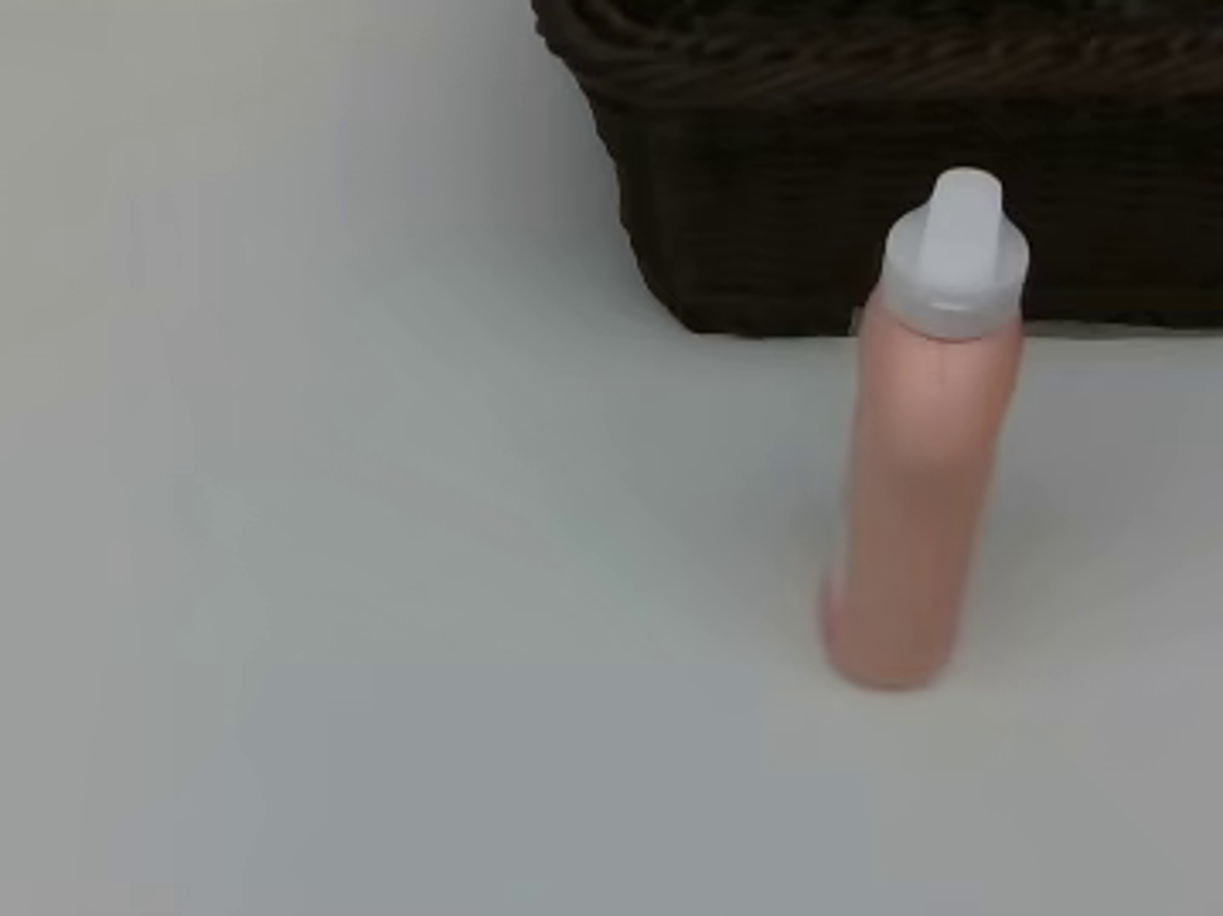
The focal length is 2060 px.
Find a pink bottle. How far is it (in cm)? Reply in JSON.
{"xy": [928, 444], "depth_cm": 40.8}
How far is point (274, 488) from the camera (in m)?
0.509
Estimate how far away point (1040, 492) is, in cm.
50.9
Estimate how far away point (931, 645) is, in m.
0.456
